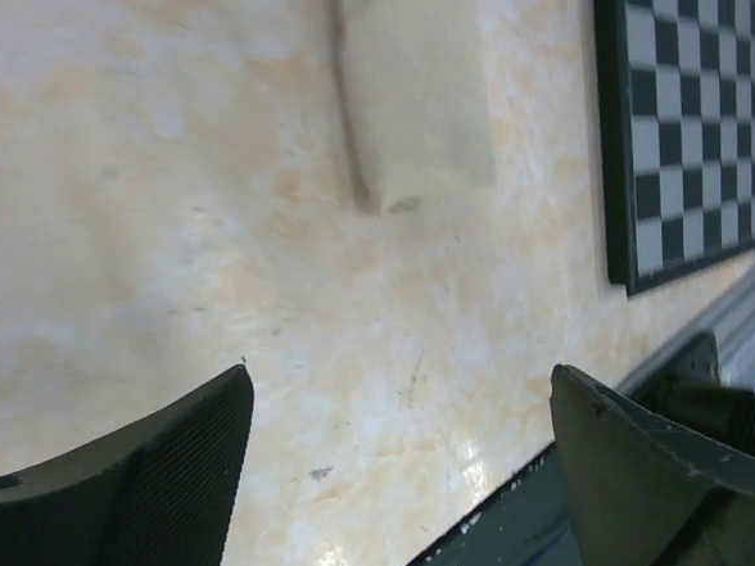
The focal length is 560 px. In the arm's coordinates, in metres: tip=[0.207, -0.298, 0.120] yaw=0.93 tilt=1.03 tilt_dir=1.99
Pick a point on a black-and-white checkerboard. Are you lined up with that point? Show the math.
Black-and-white checkerboard: at (697, 77)
Spot straight below the gripper: (238, 348)
Offset right in the picture ~ 0.361 m
Offset up in the picture ~ 0.193 m
Picture right, in the arm's axes = (cos(yaw), sin(yaw)) = (cos(0.93), sin(0.93)) = (0.598, 0.802)
Picture up, in the arm's axes = (-sin(yaw), cos(yaw)) = (-0.802, 0.598)
Move = offset right * picture right + offset up * picture up = 0.361 * (0.598, 0.802) + 0.193 * (-0.802, 0.598) = (0.061, 0.405) m
Goal = tip + move = (0.207, -0.298) + (0.061, 0.405) = (0.268, 0.107) m
Length of the move = sqrt(0.061**2 + 0.405**2) = 0.410 m
Lined up (within 0.02 m)? 0.410 >= 0.02, so no
